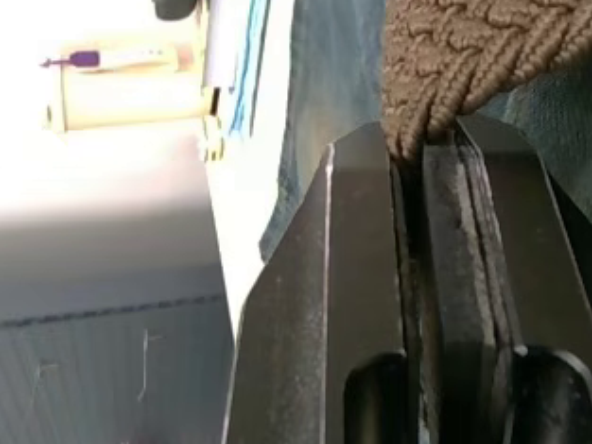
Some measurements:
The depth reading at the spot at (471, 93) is 3.0 in.
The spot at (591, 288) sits 2.5 in from the camera.
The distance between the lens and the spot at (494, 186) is 2.7 in.
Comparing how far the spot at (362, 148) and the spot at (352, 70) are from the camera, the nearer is the spot at (362, 148).
